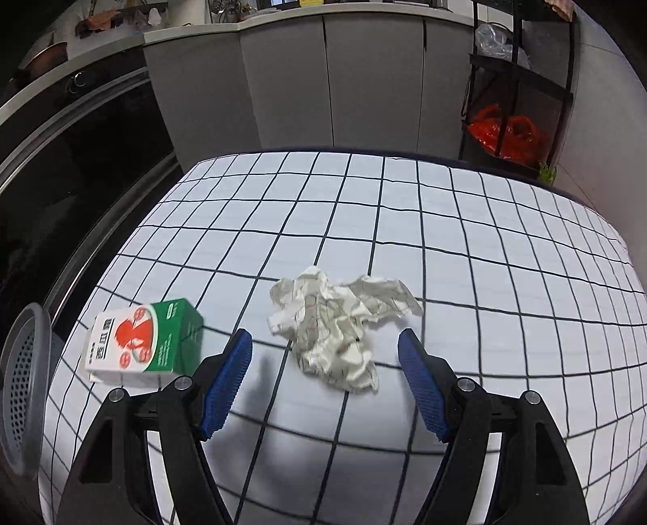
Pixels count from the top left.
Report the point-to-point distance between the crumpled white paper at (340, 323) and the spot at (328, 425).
approximately 5.6 cm
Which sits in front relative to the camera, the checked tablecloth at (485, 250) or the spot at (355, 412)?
the spot at (355, 412)
